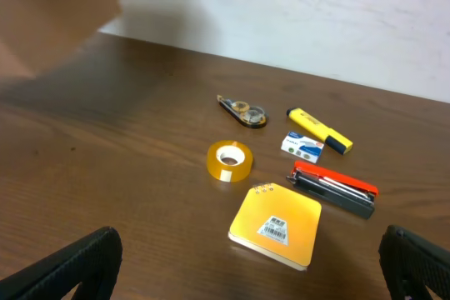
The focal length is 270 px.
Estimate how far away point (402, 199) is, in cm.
33.7
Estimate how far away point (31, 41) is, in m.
0.24
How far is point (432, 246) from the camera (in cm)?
7.5
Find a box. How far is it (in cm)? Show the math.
Position in the image: (300, 145)
Edge pixels: (284, 139), (320, 154)
Size in pixels = √((320 − 284)² + (154 − 139)²) = 39 px
Physical size ≈ 5.3 cm
Depth = focal length × physical size ÷ size in pixels = 270 × 5.3 ÷ 39 = 36.7 cm
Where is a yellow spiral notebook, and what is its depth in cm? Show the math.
Position in the image: (274, 226)
Edge pixels: (241, 206), (314, 239)
Size in pixels = √((314 − 241)² + (239 − 206)²) = 80 px
Physical size ≈ 7.8 cm
Depth = focal length × physical size ÷ size in pixels = 270 × 7.8 ÷ 80 = 26.3 cm
